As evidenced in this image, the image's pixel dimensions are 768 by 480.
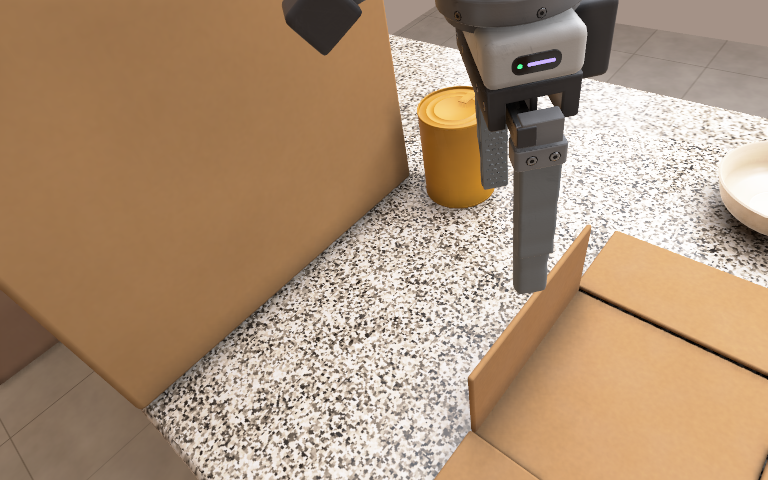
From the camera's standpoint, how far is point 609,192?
70.1 cm

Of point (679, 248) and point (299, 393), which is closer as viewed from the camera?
point (299, 393)

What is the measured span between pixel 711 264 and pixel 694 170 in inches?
7.07

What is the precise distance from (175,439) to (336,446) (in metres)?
0.185

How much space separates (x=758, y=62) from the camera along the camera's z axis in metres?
2.624

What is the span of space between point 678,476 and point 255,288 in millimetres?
489

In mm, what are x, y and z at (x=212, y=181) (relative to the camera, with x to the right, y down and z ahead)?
(-180, -61, 517)

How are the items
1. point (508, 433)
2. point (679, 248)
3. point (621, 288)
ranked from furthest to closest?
1. point (679, 248)
2. point (621, 288)
3. point (508, 433)

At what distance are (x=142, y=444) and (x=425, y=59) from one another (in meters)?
1.523

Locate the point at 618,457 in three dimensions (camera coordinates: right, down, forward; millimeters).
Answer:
(217, 201, 455)

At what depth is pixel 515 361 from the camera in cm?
49.5

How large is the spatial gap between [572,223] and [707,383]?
25.4cm

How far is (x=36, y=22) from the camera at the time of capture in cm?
35.3

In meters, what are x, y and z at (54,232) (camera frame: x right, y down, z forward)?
(-0.280, -0.006, 0.419)

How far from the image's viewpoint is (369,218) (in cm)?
74.2

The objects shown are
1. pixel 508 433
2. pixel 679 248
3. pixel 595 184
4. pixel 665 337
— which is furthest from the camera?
pixel 595 184

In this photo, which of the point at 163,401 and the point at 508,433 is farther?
the point at 163,401

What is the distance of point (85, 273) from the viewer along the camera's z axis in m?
0.453

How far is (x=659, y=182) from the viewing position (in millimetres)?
700

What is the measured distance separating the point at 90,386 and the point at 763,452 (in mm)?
2048

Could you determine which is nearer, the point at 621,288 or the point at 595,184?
the point at 621,288

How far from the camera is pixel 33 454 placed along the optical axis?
66.56 inches

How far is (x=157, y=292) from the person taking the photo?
0.520 m
